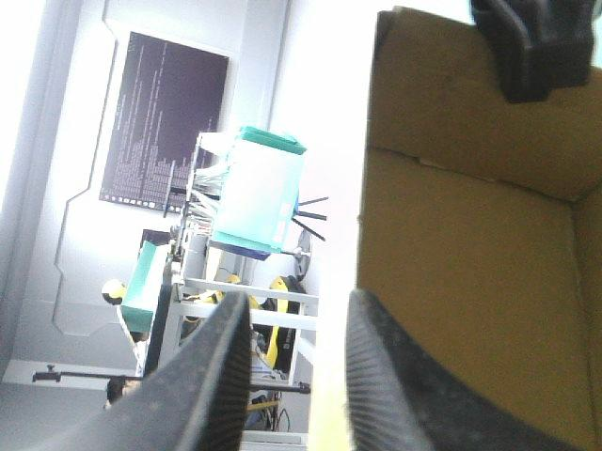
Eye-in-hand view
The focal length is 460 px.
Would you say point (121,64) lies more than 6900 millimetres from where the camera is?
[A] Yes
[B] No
[B]
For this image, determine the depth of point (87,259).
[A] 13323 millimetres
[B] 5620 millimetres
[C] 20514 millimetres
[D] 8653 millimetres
[B]
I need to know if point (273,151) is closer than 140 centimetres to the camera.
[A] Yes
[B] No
[B]
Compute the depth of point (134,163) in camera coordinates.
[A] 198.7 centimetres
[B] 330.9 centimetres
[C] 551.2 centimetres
[C]
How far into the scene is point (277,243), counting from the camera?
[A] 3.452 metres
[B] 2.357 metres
[B]
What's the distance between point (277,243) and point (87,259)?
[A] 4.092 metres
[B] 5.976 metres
[A]
